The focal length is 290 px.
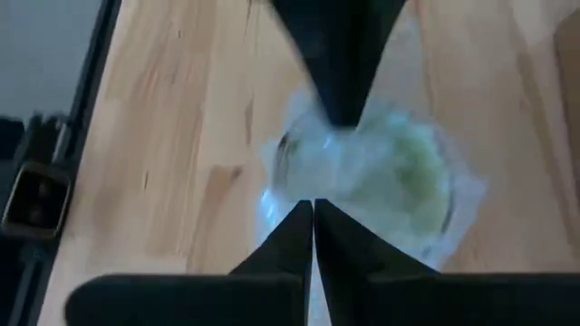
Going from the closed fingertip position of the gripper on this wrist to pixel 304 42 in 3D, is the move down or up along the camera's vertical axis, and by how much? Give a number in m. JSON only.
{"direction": "up", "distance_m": 0.074}

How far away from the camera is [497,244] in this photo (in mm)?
232

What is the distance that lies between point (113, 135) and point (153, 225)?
0.297 feet

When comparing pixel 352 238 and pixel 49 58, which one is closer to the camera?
pixel 352 238

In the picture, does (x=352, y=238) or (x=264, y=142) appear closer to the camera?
(x=352, y=238)

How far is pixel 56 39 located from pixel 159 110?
0.439 ft

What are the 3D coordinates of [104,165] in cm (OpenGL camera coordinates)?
(-15.5, -0.1, -24.5)

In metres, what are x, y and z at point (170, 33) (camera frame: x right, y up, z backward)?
(-0.118, 0.130, -0.292)

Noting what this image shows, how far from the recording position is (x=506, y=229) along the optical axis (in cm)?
23.6

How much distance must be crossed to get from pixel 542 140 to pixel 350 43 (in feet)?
0.837

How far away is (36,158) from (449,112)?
1.119ft

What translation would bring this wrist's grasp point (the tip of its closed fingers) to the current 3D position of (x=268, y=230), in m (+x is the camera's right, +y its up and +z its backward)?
(-0.027, -0.033, -0.122)

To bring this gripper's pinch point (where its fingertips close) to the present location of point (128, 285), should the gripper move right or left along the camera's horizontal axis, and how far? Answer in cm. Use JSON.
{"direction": "left", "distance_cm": 2.9}

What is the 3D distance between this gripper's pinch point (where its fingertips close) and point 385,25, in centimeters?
8.4

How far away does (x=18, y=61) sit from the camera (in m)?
0.274

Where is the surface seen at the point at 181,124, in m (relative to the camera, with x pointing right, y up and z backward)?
(-0.095, 0.035, -0.260)

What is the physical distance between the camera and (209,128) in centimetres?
26.0

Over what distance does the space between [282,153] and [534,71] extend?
10.59 inches

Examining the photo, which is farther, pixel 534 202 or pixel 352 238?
pixel 534 202

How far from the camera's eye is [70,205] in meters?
0.232

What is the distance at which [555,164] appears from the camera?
258mm

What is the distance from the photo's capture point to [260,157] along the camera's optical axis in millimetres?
253

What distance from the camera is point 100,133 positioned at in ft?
0.834

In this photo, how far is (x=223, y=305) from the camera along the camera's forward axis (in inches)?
1.36

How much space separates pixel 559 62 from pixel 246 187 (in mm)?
332
